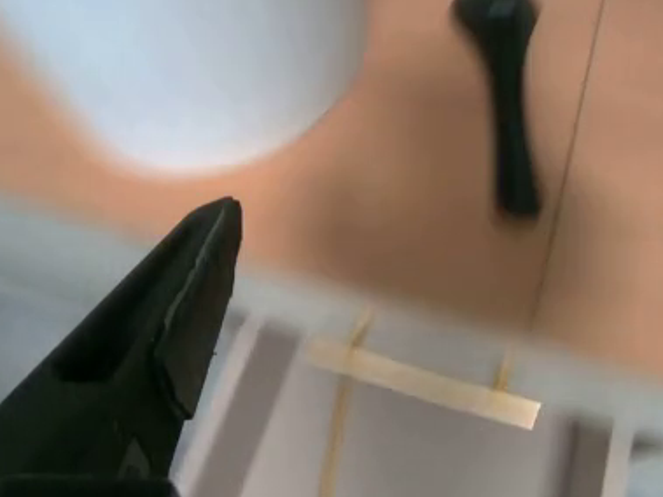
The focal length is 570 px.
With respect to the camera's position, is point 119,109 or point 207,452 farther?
point 207,452

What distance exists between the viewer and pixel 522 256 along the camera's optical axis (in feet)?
0.756

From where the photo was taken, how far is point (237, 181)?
267 millimetres

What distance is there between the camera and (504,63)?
26.5 cm

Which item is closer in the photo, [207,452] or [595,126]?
[595,126]

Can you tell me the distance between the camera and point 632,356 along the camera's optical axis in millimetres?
205

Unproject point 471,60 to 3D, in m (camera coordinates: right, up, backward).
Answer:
(0.070, 0.094, -0.276)

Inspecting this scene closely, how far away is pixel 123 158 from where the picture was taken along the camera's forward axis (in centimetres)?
28.2

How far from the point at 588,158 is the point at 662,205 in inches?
1.49

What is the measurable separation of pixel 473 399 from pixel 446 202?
0.145 metres

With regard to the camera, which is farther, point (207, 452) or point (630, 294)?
point (207, 452)

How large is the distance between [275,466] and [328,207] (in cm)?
44.7

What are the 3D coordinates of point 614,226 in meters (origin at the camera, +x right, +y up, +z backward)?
(0.119, 0.009, -0.226)

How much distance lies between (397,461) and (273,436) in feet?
0.444

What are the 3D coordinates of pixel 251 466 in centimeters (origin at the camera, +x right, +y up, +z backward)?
(-8.1, -22.7, -62.5)

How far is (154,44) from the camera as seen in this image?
0.715 ft

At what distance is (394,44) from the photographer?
286 mm

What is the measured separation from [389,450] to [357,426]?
4.2 cm

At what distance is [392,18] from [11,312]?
3.462 feet

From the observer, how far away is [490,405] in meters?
0.332

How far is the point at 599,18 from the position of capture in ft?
0.912
